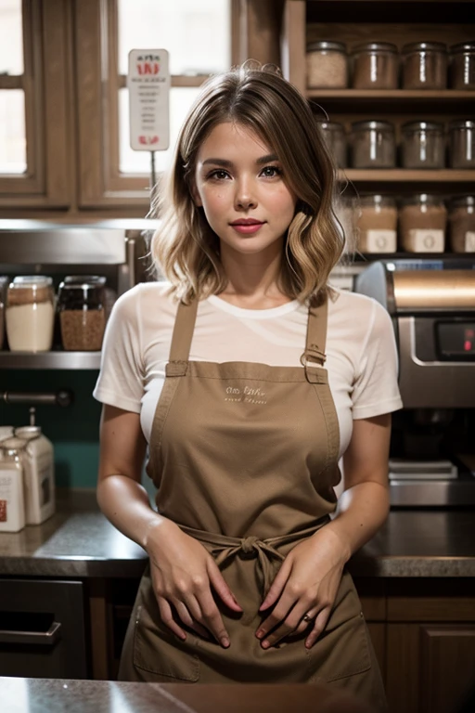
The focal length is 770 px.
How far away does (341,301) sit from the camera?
140 centimetres

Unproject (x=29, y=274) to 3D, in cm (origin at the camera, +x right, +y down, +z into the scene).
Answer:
(-56, -22, 205)

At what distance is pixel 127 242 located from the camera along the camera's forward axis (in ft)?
5.68

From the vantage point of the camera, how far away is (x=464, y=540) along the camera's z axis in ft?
5.15

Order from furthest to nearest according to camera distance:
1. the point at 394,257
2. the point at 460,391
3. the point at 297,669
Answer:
the point at 394,257 > the point at 460,391 > the point at 297,669

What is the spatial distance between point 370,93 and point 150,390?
1.05m

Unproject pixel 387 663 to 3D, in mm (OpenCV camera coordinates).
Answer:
(302, 619, 1549)

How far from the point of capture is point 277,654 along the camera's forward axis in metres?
1.23

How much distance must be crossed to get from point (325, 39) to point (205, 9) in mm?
380

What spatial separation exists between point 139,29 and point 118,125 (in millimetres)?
282

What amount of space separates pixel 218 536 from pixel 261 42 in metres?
1.42

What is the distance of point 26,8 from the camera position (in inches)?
83.5

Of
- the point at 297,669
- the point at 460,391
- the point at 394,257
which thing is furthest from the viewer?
the point at 394,257

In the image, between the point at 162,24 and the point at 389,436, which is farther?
the point at 162,24

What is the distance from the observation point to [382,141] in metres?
1.96

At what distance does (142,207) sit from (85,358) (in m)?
0.59

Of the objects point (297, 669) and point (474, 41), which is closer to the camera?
point (297, 669)

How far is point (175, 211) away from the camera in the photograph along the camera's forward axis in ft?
4.65

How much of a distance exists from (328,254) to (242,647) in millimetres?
684

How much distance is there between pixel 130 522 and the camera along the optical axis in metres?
1.30

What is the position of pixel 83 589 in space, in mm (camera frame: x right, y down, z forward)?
(-311, 470, 1546)

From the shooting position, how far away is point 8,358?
5.82 ft

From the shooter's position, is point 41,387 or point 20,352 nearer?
point 20,352
